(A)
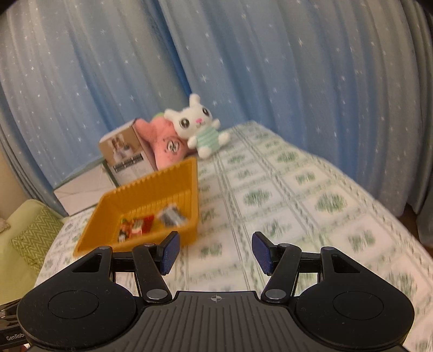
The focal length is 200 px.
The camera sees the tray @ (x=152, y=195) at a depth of 469mm.
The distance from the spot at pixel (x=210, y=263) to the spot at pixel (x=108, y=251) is 222mm.
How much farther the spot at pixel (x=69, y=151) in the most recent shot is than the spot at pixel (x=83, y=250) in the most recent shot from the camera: 619mm.
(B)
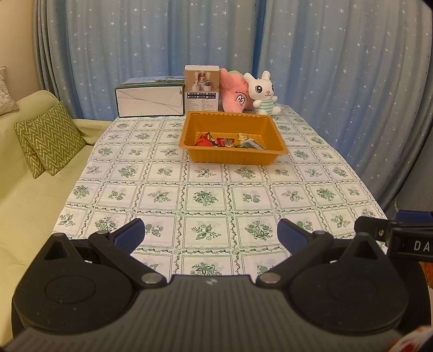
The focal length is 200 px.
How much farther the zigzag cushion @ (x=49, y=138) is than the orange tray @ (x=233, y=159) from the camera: 407mm.
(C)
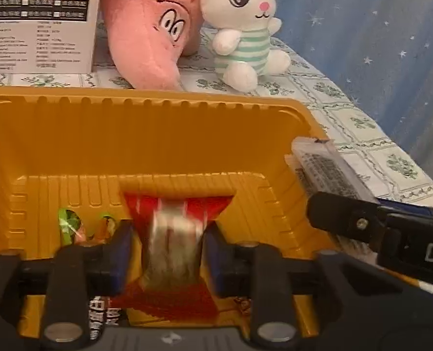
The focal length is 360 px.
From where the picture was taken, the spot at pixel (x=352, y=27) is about 739mm away.
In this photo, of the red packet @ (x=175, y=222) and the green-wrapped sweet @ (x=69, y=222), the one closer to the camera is the red packet.
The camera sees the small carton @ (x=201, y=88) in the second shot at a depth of 731mm.
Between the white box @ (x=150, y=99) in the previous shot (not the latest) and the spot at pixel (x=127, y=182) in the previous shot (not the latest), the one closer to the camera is the spot at pixel (x=127, y=182) in the previous shot (not the latest).
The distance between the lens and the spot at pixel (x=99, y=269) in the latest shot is 91mm.
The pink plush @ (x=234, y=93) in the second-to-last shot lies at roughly 760mm from the camera.
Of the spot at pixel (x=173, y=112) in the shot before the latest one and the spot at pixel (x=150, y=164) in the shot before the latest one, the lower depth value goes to the spot at pixel (x=150, y=164) in the shot before the latest one.
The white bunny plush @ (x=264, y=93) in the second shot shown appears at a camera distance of 726mm.
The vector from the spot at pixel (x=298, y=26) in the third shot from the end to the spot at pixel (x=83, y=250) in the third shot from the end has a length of 951mm.
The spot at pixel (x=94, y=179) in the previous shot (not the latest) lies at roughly 462mm from the camera.
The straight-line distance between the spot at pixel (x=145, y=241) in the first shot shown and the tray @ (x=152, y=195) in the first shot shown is 200mm.
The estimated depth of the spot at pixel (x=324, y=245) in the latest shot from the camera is 270mm.
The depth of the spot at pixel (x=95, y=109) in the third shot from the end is 816mm.
